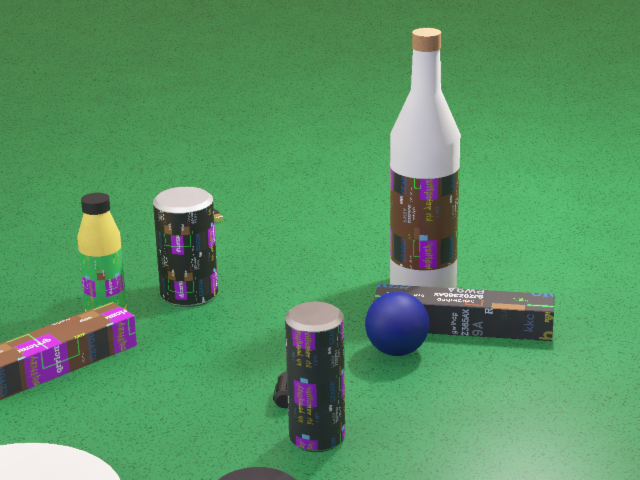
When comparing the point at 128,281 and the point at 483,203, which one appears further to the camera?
the point at 483,203

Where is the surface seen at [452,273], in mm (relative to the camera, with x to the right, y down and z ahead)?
(149, 38, 1534)

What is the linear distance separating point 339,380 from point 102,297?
1.156ft

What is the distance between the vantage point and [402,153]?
1466 millimetres

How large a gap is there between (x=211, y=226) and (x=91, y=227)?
13.6cm

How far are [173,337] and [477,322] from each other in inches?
12.82

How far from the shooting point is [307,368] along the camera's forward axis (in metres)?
1.226

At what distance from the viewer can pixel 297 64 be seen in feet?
7.605

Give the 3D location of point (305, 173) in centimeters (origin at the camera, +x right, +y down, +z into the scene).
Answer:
(-2.0, -9.1, 188.0)

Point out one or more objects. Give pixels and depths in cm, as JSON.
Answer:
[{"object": "can", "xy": [186, 246], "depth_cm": 149.6}, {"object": "ball", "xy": [397, 323], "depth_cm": 138.5}]

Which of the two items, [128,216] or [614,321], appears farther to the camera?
[128,216]

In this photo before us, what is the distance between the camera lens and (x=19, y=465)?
1238 millimetres

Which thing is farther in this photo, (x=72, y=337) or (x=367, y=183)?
(x=367, y=183)

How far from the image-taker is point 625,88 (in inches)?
85.58

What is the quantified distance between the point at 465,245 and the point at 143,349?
1.432 ft

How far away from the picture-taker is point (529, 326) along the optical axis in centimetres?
144.2

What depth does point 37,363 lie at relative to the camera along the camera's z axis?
54.18 inches

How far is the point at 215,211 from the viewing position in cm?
174.1
